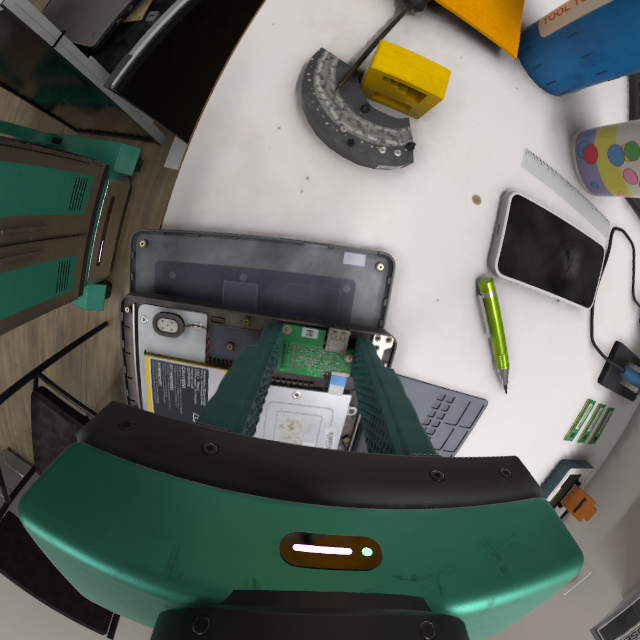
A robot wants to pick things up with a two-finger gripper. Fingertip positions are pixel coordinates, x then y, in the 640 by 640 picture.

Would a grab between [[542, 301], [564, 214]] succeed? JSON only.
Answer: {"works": true}

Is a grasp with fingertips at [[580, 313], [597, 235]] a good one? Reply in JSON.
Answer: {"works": false, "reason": "off_balance"}

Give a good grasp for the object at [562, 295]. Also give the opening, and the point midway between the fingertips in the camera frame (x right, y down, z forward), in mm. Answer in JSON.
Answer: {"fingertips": [[542, 302], [562, 212]], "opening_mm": 90, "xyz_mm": [221, -59, 222]}

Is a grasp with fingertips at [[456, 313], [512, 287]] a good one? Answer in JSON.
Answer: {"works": false, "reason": "blocked"}

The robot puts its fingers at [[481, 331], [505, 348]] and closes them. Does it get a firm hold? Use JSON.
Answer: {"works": false, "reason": "finger_hits_object"}

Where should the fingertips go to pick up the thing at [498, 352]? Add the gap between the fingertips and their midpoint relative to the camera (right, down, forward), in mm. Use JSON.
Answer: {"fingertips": [[477, 349], [509, 331]], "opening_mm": 37, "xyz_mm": [155, 18, 239]}

